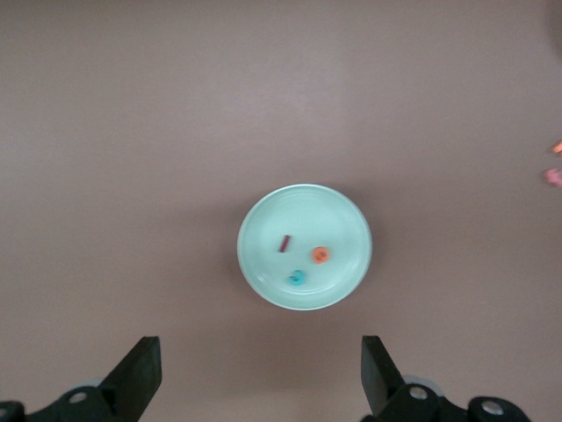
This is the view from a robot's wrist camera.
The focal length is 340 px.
width of the green plate seen at (313, 214): 7.9 inches
the green plate seen at (313, 214) depth: 20.3 inches
